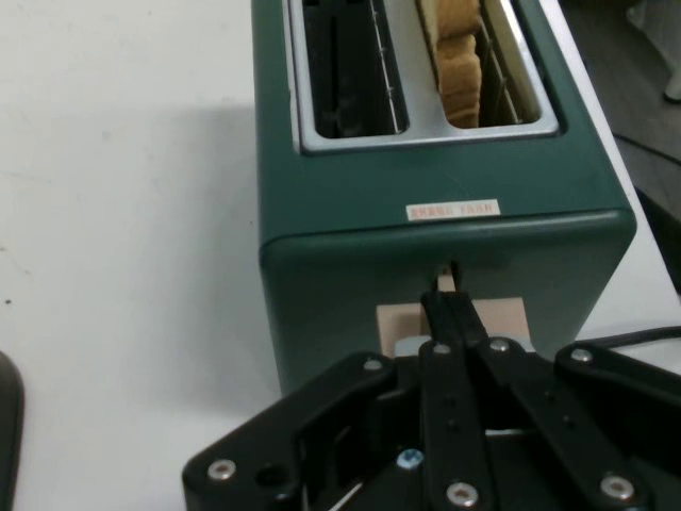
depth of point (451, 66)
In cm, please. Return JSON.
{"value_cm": 23.4}
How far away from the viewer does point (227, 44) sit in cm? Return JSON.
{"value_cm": 51.1}
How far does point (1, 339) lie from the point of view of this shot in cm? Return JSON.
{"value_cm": 36.6}
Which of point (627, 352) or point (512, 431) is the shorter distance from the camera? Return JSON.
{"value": "point (512, 431)"}
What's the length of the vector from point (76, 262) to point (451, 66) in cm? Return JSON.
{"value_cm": 26.8}
